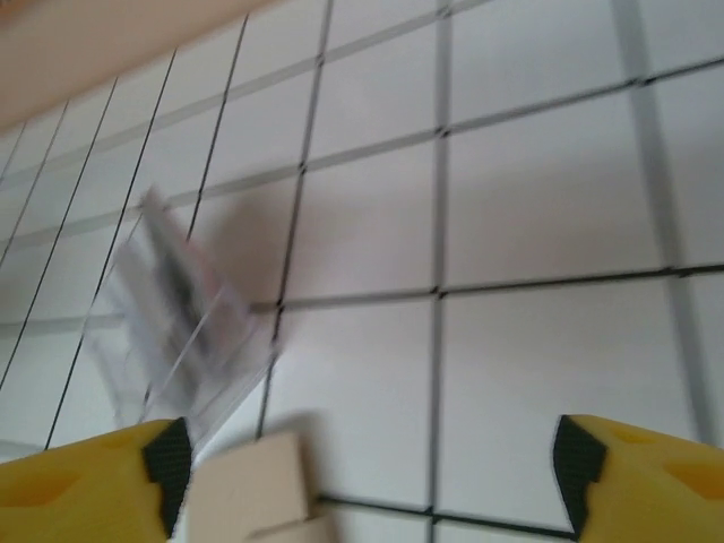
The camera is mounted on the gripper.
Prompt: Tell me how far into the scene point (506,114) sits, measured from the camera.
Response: 24.6 centimeters

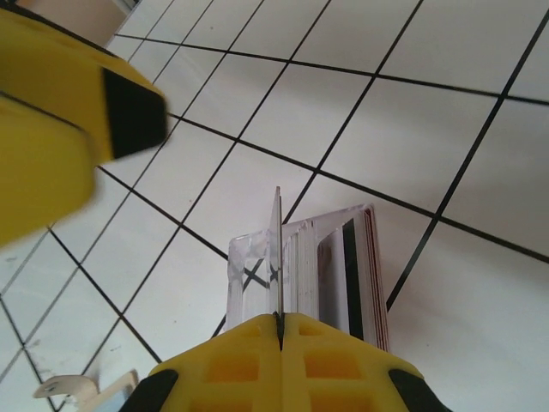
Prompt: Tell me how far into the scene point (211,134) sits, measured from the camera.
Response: 36.0 centimeters

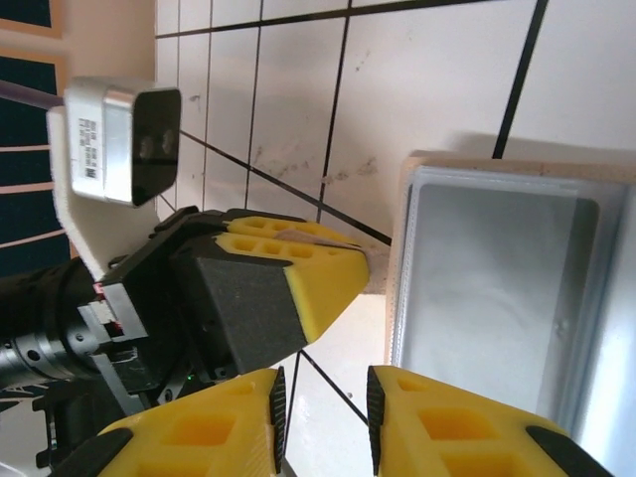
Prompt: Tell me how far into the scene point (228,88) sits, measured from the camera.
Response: 32.5 centimeters

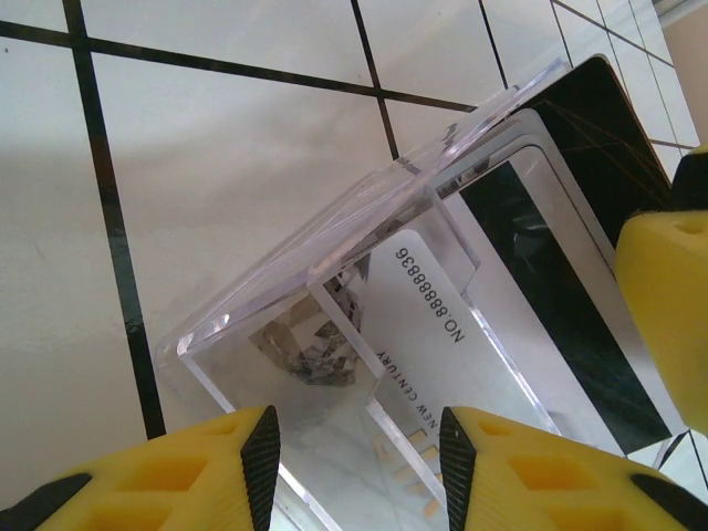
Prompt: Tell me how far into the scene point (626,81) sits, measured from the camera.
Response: 36.9 centimeters

